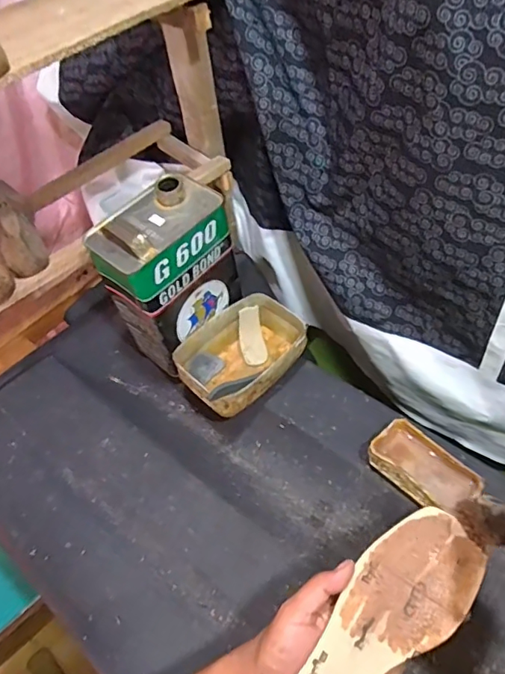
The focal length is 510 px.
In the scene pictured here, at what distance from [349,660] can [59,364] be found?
0.612 m

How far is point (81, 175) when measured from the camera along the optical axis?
2.940 ft

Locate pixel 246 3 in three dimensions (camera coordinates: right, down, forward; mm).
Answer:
(-7, -444, 674)

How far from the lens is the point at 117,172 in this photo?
40.62 inches

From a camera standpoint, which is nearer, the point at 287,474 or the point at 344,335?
the point at 287,474

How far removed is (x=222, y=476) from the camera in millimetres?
684

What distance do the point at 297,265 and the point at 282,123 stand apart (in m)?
0.333

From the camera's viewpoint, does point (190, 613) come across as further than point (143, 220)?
No

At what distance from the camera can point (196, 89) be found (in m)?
0.816

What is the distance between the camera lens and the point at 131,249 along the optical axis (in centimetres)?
60.0

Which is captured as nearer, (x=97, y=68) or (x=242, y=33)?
(x=242, y=33)

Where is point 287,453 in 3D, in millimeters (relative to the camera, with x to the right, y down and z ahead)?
(48, 162, 704)

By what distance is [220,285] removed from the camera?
742mm

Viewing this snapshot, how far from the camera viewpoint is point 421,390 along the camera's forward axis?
0.902 m

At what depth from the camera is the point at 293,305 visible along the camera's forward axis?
1.063 metres

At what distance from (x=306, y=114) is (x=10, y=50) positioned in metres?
0.396

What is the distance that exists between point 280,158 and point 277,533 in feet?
1.771

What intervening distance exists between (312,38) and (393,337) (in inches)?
18.48

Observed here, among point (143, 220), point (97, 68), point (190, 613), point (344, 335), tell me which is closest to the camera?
point (190, 613)

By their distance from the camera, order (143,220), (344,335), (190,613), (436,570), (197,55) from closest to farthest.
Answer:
1. (436,570)
2. (190,613)
3. (143,220)
4. (197,55)
5. (344,335)

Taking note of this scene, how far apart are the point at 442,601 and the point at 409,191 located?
478mm

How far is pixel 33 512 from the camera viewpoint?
661 mm

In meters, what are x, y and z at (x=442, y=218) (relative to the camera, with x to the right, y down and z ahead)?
(0.244, -0.152, 0.649)
